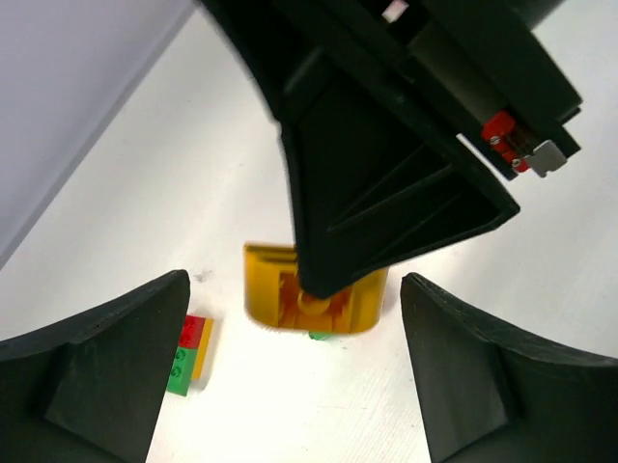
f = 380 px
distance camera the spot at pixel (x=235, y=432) 37.4 centimetres, roughly.
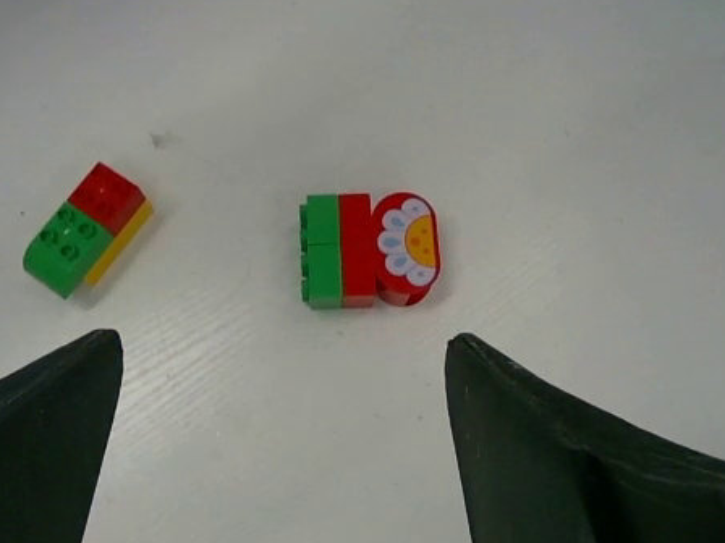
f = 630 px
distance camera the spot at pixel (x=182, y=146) 41.5 centimetres, roughly.
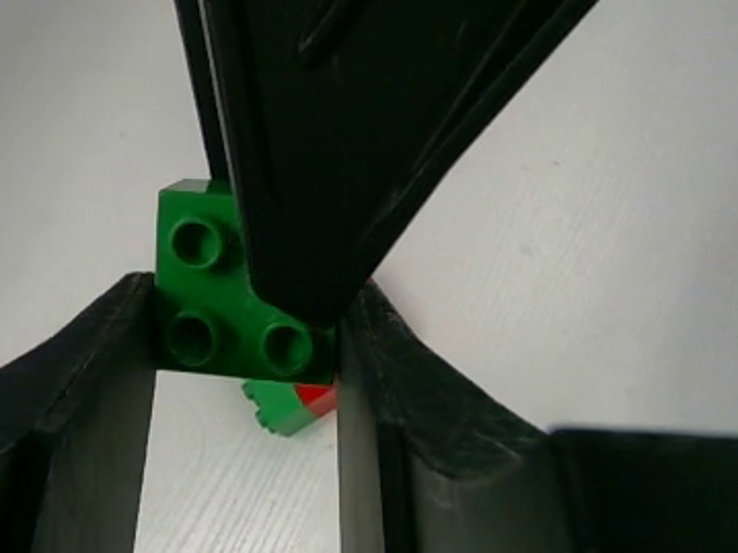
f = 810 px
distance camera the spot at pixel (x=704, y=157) 44.0 centimetres, roughly.
